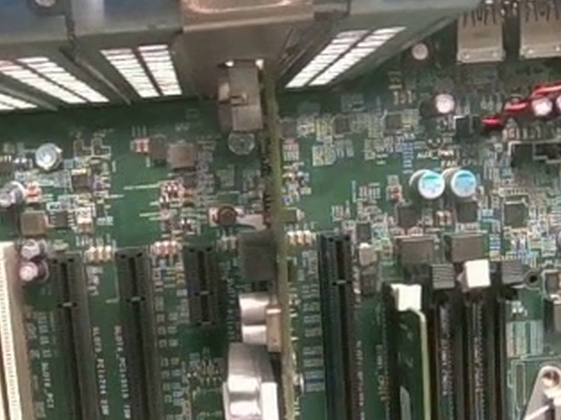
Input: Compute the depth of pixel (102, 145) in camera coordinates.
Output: Approx. 21.4 cm
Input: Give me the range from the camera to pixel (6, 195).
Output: Approx. 20.4 cm
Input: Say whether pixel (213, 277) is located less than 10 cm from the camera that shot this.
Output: No
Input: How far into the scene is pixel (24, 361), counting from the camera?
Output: Approx. 21.0 cm
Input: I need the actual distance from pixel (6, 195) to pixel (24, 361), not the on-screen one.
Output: Approx. 5.2 cm
